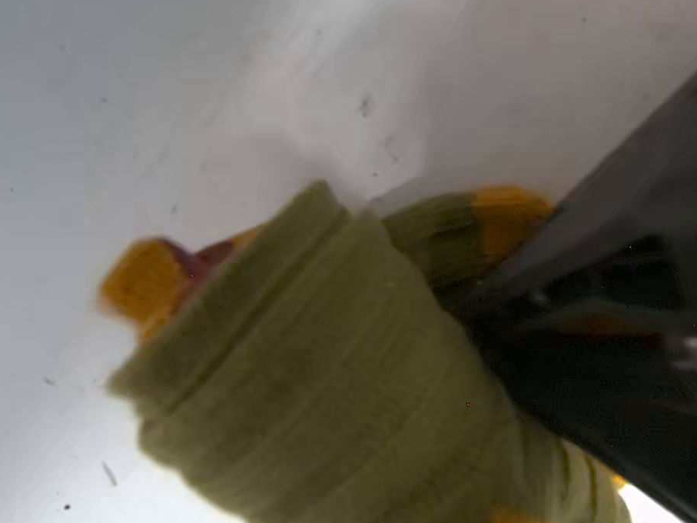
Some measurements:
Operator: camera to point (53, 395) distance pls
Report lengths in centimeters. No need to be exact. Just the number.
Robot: 18
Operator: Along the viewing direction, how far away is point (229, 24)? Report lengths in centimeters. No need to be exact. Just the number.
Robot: 13
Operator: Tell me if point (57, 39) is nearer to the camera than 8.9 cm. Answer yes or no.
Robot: No
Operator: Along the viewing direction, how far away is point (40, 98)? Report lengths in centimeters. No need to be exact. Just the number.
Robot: 15
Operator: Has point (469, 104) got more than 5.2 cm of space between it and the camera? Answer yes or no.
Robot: Yes
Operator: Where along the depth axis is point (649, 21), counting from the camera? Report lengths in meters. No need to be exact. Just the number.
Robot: 0.09
